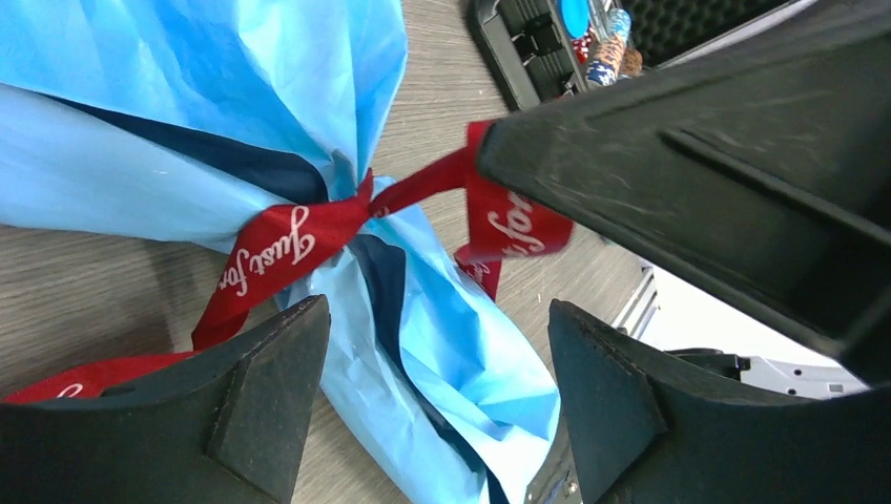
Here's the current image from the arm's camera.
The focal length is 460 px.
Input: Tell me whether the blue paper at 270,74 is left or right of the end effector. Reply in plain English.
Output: Compared with the jaws, the blue paper at 270,74 is off to the left.
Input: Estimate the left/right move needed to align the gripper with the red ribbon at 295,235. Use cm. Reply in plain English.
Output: Compared with the fingertips, the red ribbon at 295,235 sits off to the side by 4.3 cm to the left.
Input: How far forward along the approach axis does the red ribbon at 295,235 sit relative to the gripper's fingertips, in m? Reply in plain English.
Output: The fingertips would draw even with the red ribbon at 295,235 after a forward move of 0.013 m.
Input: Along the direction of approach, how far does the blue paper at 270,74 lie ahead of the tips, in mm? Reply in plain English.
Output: The forward distance from the fingertips along the gripper's axis to the blue paper at 270,74 is 45 mm.
